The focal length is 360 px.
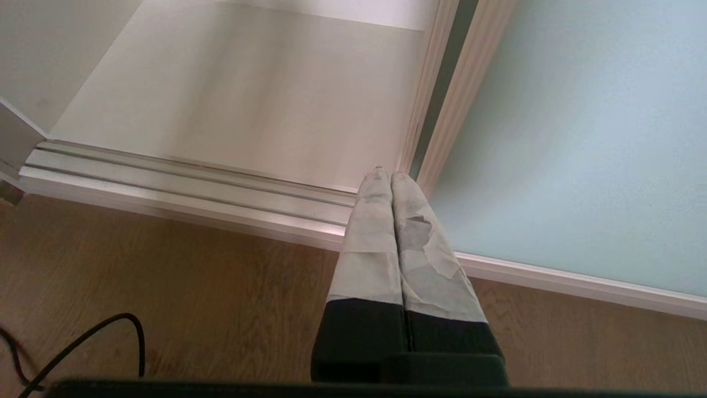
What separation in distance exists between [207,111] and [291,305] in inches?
16.95

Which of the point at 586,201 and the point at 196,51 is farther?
the point at 196,51

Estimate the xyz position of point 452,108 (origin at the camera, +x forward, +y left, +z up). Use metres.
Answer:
(0.317, -0.085, 0.083)

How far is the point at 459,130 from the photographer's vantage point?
342 mm

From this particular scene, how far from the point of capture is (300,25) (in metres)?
0.851

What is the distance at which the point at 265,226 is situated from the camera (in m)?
0.655

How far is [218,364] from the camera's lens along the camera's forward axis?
60.2cm

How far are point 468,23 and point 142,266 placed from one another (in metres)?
0.681

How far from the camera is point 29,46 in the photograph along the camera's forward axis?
2.107 feet

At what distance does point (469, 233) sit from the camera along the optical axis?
0.542 metres

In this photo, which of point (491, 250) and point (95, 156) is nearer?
point (491, 250)

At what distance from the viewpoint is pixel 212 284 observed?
2.161 feet

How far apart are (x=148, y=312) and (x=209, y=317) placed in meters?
0.110

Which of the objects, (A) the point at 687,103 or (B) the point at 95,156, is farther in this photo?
(B) the point at 95,156

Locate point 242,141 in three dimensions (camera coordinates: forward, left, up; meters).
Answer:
(0.712, 0.227, 0.120)

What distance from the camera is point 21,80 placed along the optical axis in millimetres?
640

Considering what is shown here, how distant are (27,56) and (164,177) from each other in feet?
1.057

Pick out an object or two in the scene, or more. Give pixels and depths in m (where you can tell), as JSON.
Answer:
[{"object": "black cable", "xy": [79, 338]}, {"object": "door", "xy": [579, 137], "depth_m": 0.323}]
